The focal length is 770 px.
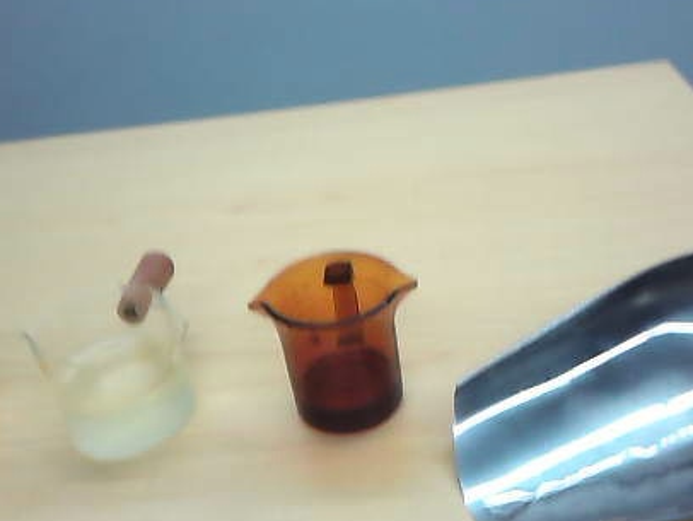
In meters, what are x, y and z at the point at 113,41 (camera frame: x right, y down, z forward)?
(-0.491, -0.460, 1.660)

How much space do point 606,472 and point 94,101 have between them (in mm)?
1633

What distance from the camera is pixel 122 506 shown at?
0.32 metres

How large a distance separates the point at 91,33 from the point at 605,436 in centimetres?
157.9

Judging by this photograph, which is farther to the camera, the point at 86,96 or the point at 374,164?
the point at 86,96

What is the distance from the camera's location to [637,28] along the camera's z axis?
1684mm

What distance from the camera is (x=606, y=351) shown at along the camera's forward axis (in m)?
0.33

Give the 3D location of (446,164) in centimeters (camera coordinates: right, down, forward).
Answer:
(7.2, -6.9, 56.1)

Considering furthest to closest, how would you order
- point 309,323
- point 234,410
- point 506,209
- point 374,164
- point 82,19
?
point 82,19
point 374,164
point 506,209
point 234,410
point 309,323

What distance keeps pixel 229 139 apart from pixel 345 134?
103mm

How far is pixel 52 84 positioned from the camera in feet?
5.62

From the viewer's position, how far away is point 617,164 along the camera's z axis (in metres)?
0.52

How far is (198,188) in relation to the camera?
590 millimetres

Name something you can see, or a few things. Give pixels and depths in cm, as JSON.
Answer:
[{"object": "silver ice scoop", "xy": [680, 400], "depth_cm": 32.0}]

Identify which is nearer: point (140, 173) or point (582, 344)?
point (582, 344)

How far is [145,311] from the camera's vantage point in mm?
373

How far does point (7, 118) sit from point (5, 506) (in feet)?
5.28

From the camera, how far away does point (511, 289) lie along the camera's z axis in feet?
1.37
